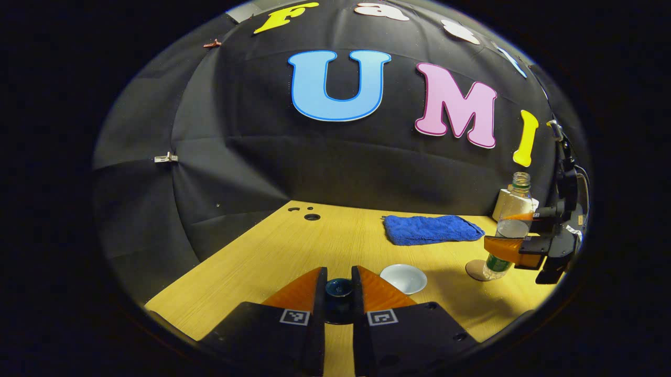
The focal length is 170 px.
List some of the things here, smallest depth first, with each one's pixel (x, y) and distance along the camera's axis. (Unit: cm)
white bowl: [409, 279], 23.7 cm
blue cloth: [414, 230], 45.3 cm
blue letter U: [310, 97], 46.6 cm

